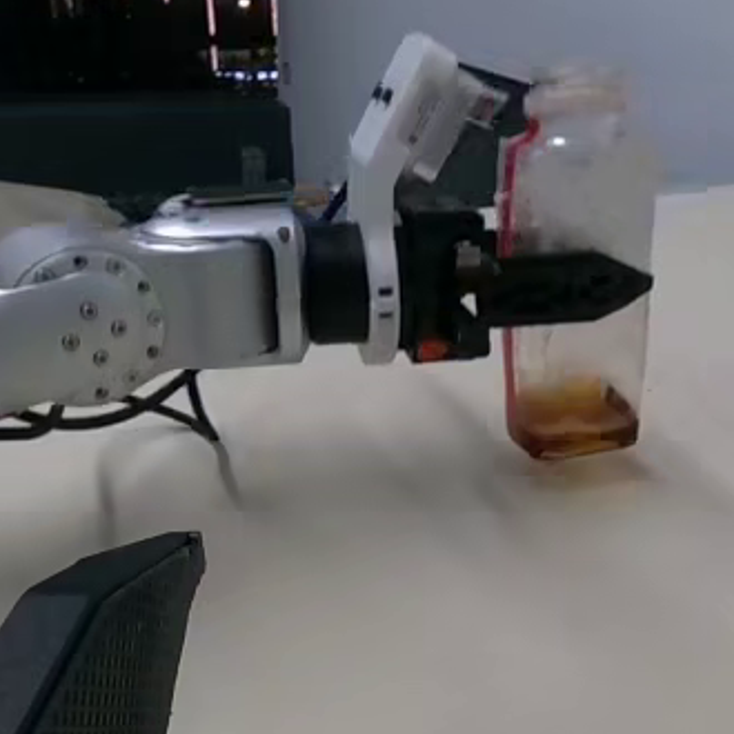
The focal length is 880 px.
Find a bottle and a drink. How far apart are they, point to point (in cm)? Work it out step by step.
Bottle: at (579, 187), depth ≈ 34.0 cm
Drink: at (572, 419), depth ≈ 40.2 cm
Gap in the image plane ≈ 8.6 cm
Depth gap = 40.2 − 34.0 = 6.2 cm
Distance = √(gap in the image plane² + depth gap²) = √(8.6² + 6.2²) = 10.6 cm
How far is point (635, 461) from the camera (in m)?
0.41
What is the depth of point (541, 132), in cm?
33.6
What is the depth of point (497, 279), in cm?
34.8
